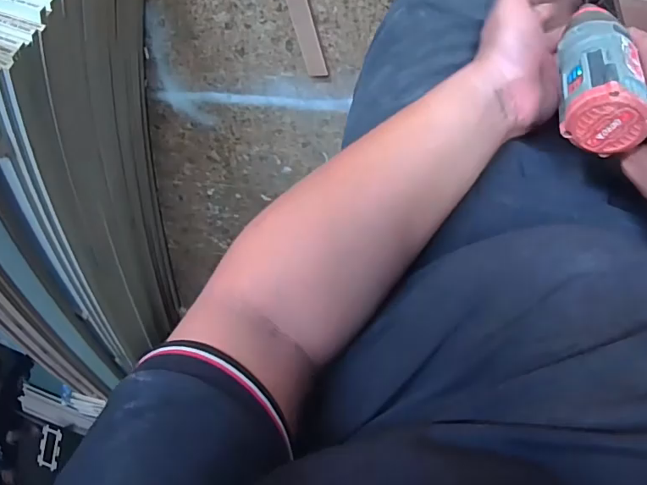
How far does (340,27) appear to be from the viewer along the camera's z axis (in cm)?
111.8

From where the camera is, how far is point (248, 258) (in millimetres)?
288

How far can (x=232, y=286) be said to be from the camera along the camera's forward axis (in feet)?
0.925

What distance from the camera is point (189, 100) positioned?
144.5cm

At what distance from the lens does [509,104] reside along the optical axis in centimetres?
32.8

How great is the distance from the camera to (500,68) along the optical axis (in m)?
0.324

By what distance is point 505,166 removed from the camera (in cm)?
35.6

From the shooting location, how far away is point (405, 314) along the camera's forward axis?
29.7cm

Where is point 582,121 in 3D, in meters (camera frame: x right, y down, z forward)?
(0.148, -0.072, 0.273)

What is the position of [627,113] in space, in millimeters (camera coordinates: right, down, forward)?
(170, -77, 257)

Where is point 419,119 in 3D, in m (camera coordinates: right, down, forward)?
(0.058, -0.076, 0.318)

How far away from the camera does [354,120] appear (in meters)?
0.413
